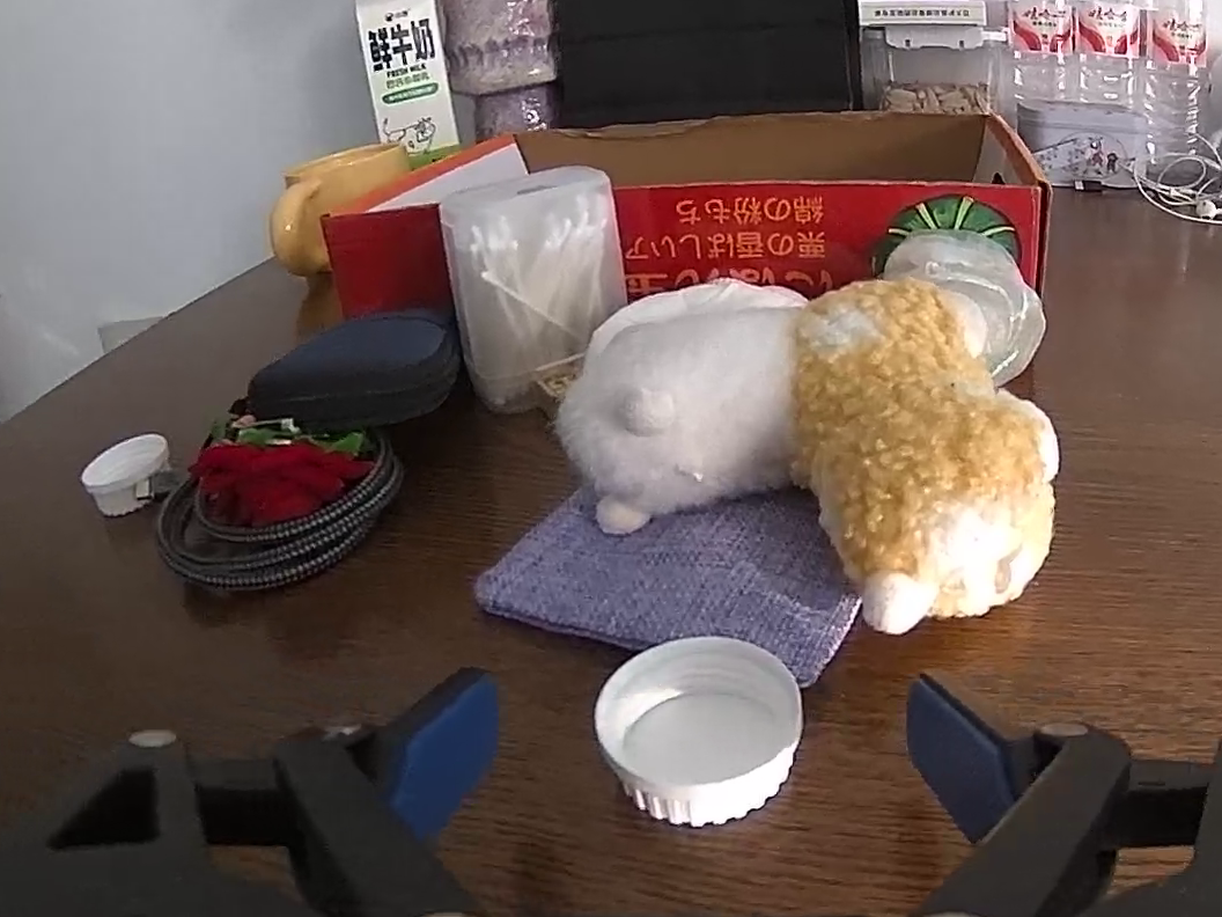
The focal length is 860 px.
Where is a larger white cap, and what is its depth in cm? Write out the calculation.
Position in the image: (699, 725)
Endpoints: (598, 739), (801, 723)
Apparent size = √((801 − 598)² + (739 − 723)²) = 204 px
Physical size ≈ 3.9 cm
Distance from the camera = focal length × physical size / apparent size = 860 × 3.9 / 204 = 16.4 cm
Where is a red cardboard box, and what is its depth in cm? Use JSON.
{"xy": [802, 202], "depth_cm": 31.9}
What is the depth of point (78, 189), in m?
1.04
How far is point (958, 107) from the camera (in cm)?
61.5
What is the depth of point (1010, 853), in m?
0.07
